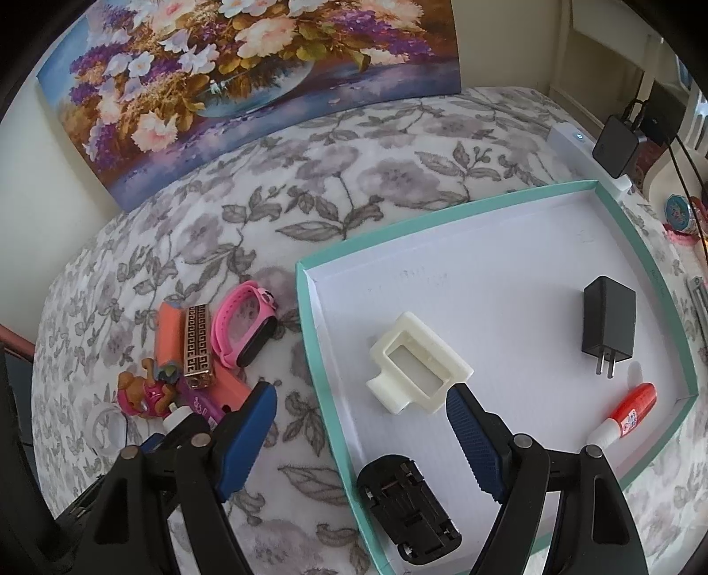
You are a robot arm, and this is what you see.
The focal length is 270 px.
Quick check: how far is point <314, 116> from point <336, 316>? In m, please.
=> 0.297
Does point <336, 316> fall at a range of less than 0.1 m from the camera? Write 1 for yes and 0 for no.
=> 0
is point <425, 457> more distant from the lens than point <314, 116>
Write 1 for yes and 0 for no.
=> 0
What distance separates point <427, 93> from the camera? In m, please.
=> 0.284
